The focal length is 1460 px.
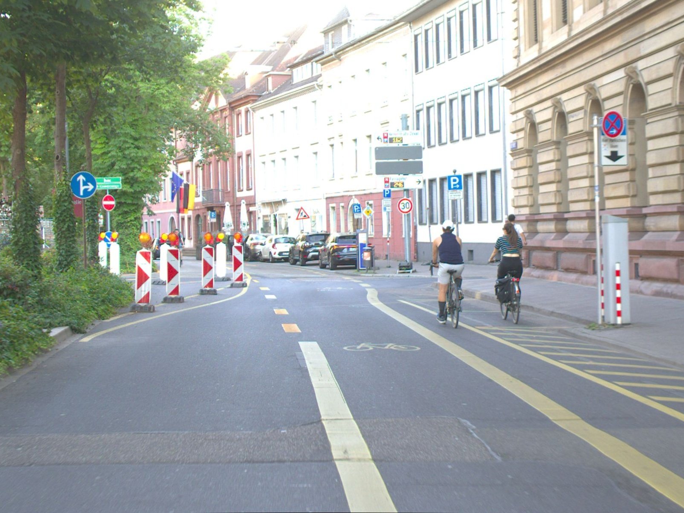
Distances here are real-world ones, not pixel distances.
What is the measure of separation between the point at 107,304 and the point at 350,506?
17.6 metres

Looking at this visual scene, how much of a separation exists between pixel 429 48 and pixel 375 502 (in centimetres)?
6109

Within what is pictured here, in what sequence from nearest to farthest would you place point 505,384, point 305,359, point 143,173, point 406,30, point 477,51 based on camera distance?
point 505,384, point 305,359, point 143,173, point 477,51, point 406,30

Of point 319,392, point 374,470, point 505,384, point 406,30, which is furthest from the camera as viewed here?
point 406,30

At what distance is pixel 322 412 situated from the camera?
12043 millimetres

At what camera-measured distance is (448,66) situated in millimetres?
64799

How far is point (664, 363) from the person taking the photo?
55.9 ft

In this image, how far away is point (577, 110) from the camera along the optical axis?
3657 centimetres

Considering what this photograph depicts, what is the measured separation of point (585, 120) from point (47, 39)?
16.8m

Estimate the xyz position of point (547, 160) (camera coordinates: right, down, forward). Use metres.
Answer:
(5.70, -2.64, 40.63)

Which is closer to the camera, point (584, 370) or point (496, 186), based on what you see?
point (584, 370)

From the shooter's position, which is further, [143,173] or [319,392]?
[143,173]

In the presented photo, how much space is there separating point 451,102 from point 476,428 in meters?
54.2

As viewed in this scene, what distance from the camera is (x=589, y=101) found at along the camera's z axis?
114 ft

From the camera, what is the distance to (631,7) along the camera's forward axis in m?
31.0

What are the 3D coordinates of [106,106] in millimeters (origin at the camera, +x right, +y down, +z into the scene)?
(-5667, -3584, 35209)

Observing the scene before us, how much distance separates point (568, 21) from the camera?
37.2 metres

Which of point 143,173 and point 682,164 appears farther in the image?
point 143,173

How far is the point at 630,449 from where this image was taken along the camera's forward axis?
10.3 metres

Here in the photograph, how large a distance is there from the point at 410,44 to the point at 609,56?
128ft

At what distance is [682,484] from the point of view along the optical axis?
887 centimetres

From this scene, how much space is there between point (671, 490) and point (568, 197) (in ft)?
95.1

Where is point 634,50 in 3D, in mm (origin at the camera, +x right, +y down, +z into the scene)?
(6104, -4269, 30697)
